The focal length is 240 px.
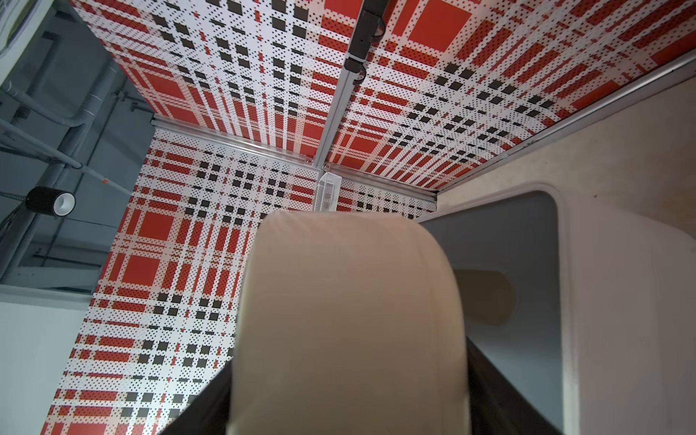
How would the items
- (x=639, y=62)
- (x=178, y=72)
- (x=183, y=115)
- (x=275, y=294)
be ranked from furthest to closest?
(x=183, y=115) → (x=178, y=72) → (x=639, y=62) → (x=275, y=294)

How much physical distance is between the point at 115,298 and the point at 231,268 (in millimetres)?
274

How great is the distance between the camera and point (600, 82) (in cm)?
45.0

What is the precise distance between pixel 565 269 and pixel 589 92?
569 mm

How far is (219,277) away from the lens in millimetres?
701

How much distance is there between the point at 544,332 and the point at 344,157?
717mm

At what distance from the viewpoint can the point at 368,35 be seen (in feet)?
1.19

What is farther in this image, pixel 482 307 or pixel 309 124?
pixel 309 124

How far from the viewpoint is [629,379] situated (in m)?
0.11

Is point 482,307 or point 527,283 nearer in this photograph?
point 527,283

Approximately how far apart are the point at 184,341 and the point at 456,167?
913 millimetres

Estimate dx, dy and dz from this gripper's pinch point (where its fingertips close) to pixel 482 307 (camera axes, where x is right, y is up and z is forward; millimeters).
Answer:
(81, -3, 55)

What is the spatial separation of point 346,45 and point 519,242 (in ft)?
1.38

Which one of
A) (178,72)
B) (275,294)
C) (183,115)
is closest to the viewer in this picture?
(275,294)

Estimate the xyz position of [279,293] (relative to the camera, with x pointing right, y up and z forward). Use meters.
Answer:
(-0.020, -0.021, 0.068)

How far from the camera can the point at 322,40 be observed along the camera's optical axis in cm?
42.1

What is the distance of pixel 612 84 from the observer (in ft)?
1.46

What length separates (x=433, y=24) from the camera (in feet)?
1.25

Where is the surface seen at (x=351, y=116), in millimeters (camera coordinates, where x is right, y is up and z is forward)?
(2, 225, 602)

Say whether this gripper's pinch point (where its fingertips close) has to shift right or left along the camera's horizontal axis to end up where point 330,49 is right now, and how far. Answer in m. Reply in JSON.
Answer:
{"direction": "left", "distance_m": 0.036}

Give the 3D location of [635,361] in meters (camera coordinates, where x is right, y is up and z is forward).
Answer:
(0.128, -0.062, 0.110)

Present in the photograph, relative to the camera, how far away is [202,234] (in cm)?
71.1

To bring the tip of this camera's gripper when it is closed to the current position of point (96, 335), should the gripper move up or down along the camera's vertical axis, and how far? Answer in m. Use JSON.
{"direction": "down", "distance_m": 0.227}

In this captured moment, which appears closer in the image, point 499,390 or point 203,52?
point 499,390

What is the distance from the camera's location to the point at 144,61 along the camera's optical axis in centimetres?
52.2

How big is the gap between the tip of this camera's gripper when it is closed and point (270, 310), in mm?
44

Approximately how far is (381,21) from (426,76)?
174 millimetres
